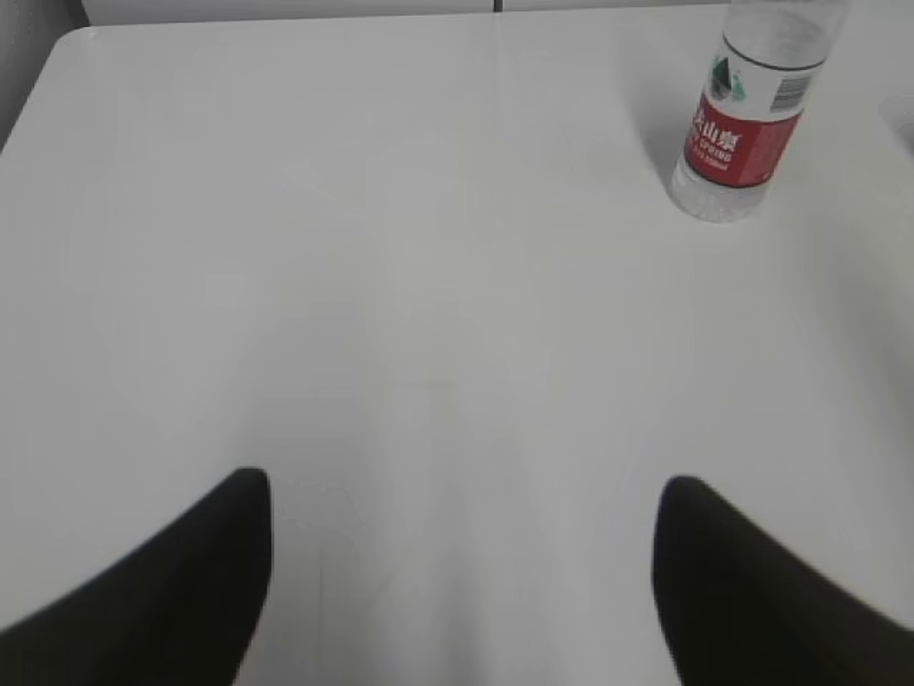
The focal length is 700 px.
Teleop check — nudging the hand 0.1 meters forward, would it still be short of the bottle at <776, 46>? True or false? True.
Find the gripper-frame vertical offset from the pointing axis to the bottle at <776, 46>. 0.079 meters up.
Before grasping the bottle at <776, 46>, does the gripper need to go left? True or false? False.
